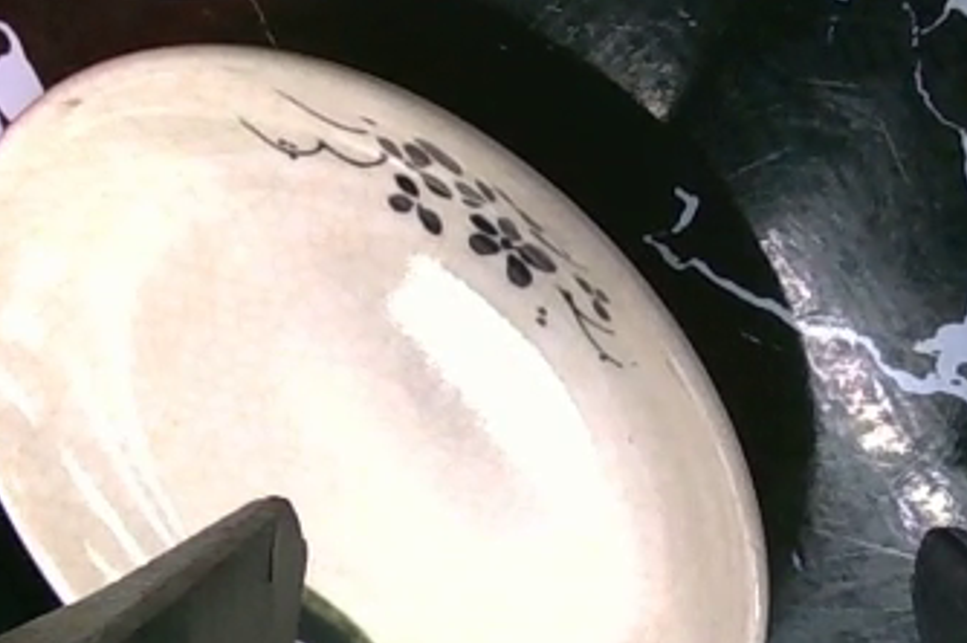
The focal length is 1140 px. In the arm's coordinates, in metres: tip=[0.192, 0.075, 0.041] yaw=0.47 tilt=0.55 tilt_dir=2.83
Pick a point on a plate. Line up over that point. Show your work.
Plate: pixel (247, 273)
Going straight down, the gripper lands at: (658, 474)
Gap right in the image: about -0.074 m
Gap up in the image: about 0.020 m
Image right, in the arm's axes = (cos(yaw), sin(yaw)) = (cos(0.47), sin(0.47)) = (0.892, 0.453)
Image up, in the arm's axes = (-sin(yaw), cos(yaw)) = (-0.453, 0.892)
Move = gap right * image right + gap up * image up = -0.074 * (0.892, 0.453) + 0.020 * (-0.453, 0.892) = (-0.075, -0.016) m
New position = tip + move = (0.192, 0.075) + (-0.075, -0.016) = (0.117, 0.059) m
Distance to move = sqrt((-0.075)^2 + (-0.016)^2) = 0.077 m
Lined up already (within 0.02 m)? 0.077 >= 0.02, so no
